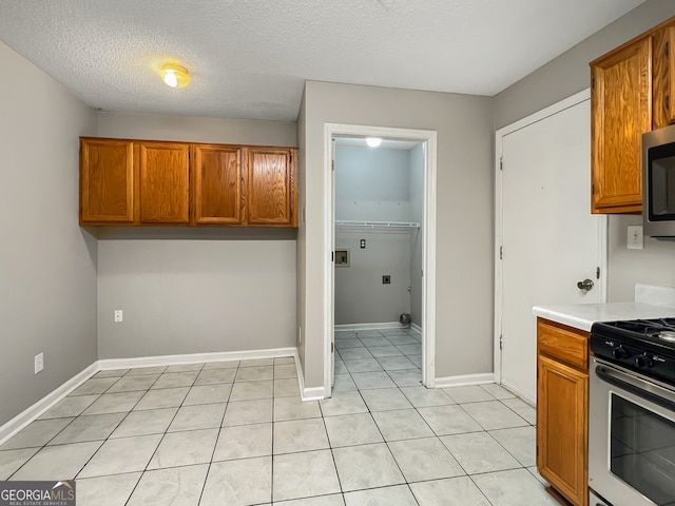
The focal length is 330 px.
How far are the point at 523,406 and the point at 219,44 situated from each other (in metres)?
3.37

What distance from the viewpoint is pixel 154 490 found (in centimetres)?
164

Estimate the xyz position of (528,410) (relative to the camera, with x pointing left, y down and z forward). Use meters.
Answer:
(-1.42, 1.17, 2.44)

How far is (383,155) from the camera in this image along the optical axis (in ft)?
15.7

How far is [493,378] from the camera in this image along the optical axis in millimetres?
2941

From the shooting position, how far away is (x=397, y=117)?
274 centimetres

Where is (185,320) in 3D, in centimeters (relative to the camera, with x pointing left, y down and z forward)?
(159, 71, 342)

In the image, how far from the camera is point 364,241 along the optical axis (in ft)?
15.7

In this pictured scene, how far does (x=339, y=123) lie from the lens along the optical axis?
2.63 meters

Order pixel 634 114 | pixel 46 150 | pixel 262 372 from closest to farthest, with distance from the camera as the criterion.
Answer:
pixel 634 114
pixel 46 150
pixel 262 372

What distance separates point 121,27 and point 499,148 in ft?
9.35

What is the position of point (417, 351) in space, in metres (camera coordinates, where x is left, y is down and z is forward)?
(-0.92, 1.14, 3.81)

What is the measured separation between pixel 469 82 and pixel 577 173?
1.12 meters

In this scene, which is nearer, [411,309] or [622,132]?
[622,132]

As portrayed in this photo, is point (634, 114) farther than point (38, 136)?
No

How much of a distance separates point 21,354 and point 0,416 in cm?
38

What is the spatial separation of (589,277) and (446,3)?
1.84 m

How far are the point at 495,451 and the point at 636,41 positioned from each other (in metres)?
2.24

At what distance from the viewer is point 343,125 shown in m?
2.63

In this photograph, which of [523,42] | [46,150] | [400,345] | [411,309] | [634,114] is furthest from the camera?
[411,309]

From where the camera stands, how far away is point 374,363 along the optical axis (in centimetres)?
345

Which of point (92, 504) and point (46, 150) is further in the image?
point (46, 150)

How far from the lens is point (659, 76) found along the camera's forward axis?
1416 millimetres
